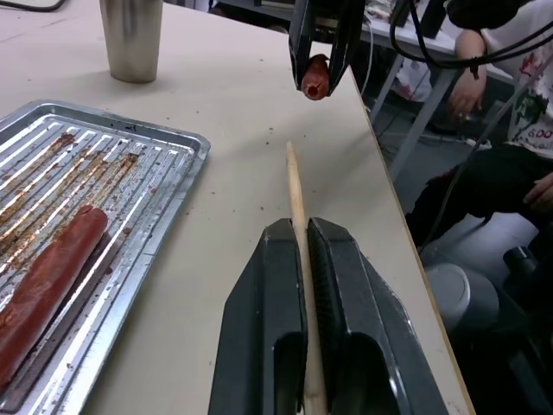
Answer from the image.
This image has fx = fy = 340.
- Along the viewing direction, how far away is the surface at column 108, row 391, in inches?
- Around 5.2in.
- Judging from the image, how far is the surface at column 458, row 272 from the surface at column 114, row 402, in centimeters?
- About 37.6cm.
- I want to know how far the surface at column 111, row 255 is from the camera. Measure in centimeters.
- 18.3cm from the camera.
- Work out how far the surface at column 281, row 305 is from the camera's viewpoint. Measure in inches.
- It's roughly 2.4in from the lens.
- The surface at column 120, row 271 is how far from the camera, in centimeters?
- 17.4cm, roughly.
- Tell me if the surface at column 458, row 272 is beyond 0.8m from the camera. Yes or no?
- No.
